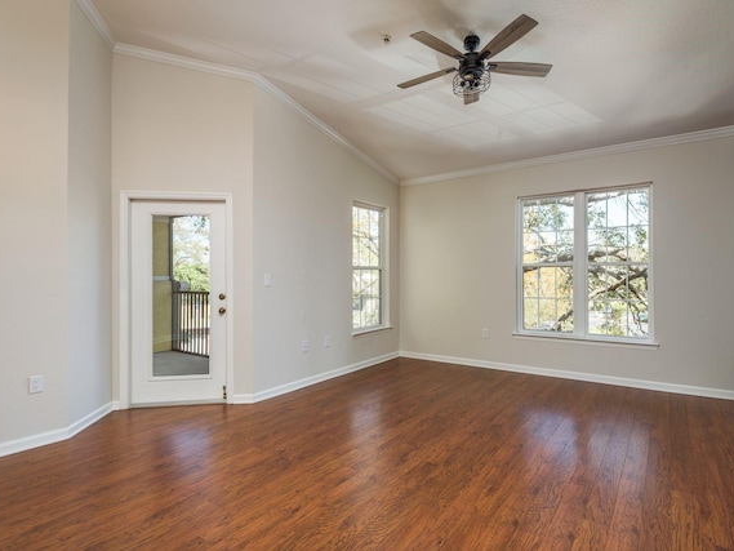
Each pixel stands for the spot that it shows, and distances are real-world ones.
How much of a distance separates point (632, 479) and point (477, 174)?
401cm

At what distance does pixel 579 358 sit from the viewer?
4.67 meters

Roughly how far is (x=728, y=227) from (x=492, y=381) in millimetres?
2825

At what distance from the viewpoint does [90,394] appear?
334cm

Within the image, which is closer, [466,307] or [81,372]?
[81,372]

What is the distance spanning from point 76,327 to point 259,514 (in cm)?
217

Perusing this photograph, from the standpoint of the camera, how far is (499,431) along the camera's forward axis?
3141 millimetres

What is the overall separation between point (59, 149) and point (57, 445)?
6.97ft

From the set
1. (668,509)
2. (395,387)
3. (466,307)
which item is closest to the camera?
(668,509)

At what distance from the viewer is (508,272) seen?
5184mm

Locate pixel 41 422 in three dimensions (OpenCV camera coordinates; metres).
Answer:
(-2.31, 1.05, 2.93)

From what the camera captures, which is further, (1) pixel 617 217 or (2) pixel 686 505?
(1) pixel 617 217

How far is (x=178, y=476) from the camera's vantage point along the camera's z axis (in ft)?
8.07

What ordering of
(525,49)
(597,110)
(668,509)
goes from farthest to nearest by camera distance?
1. (597,110)
2. (525,49)
3. (668,509)

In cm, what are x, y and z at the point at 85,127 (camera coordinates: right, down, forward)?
(-222, -118, 325)

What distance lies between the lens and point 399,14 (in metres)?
2.70

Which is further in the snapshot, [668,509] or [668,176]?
[668,176]

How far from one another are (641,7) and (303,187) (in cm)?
323

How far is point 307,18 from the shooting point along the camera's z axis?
2.88 m

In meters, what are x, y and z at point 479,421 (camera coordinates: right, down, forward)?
(0.95, 1.23, 3.37)

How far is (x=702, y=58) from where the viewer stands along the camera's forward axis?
2850mm

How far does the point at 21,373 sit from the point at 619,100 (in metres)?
5.17

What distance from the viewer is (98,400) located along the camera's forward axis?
3454 millimetres
